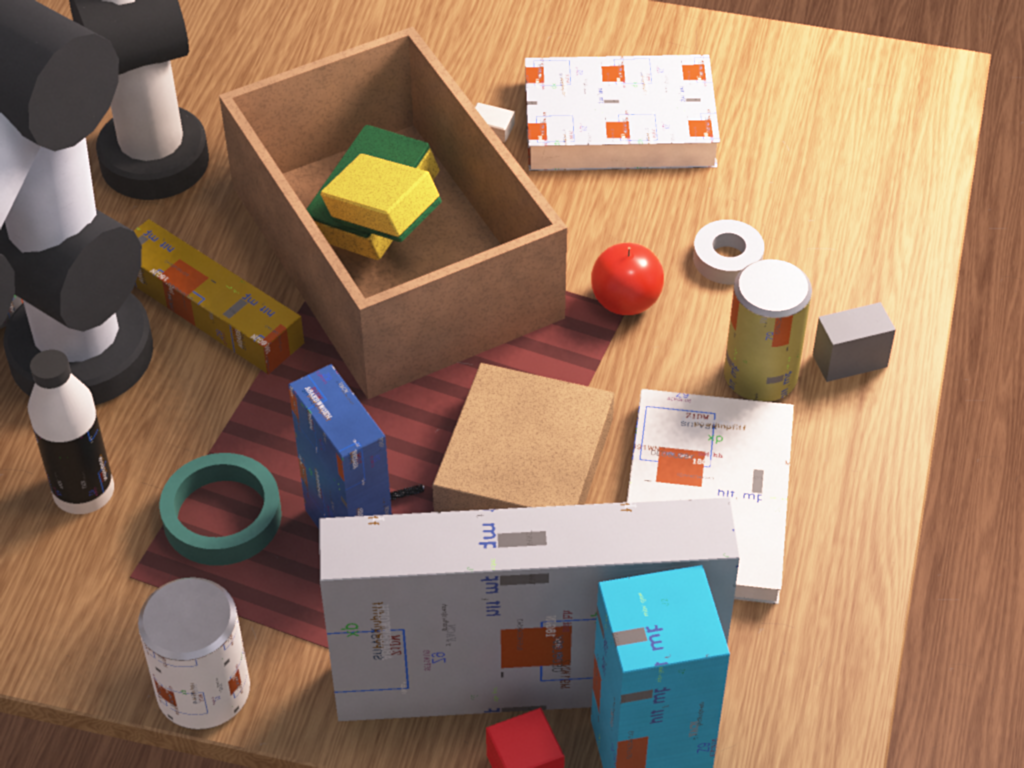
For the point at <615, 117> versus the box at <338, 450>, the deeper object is the point at <615, 117>.
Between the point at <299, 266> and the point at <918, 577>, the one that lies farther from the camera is the point at <918, 577>.
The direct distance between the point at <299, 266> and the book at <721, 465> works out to 0.43 m.
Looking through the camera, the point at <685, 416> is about 1.80 m away.
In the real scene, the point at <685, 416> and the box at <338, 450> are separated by 0.35 m, point to point.
